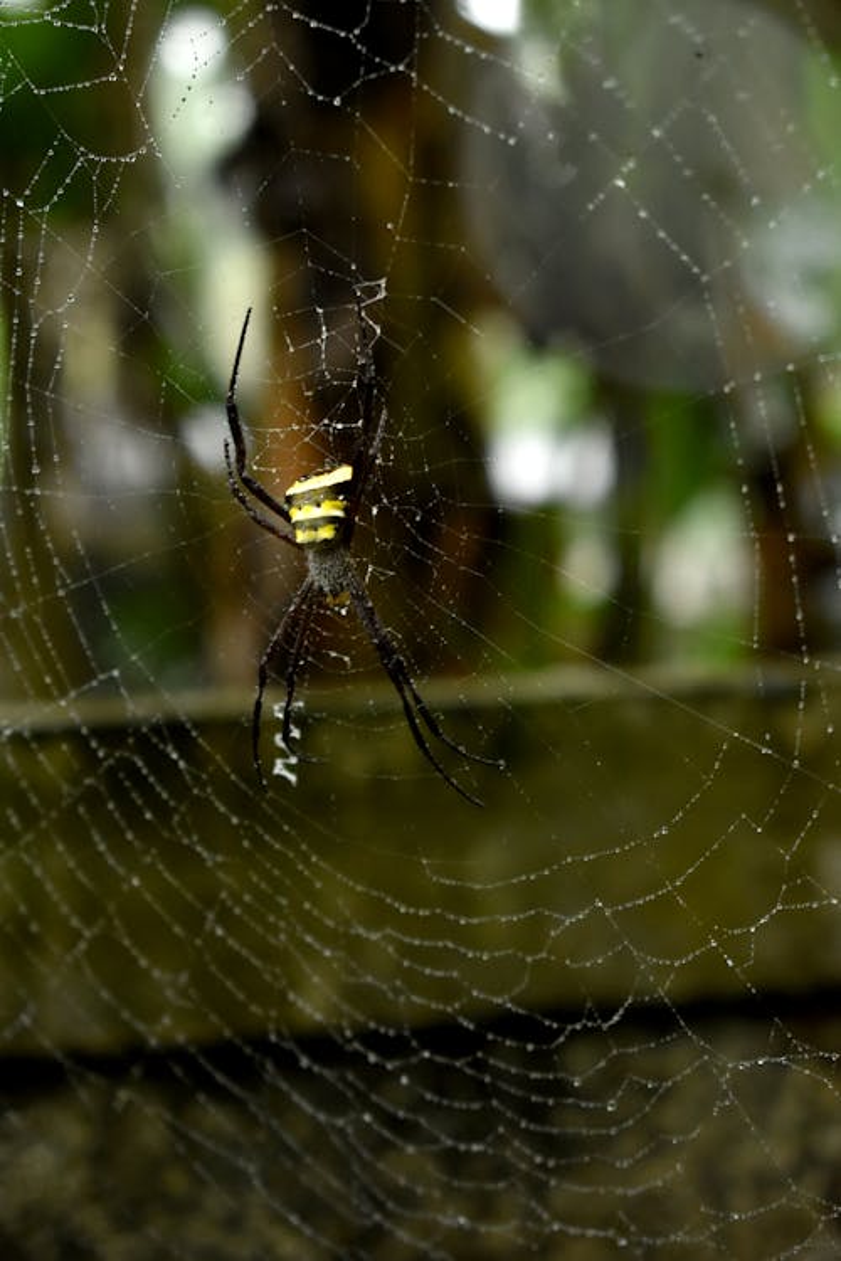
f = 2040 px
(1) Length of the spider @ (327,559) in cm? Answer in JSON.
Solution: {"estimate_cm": 6.0}
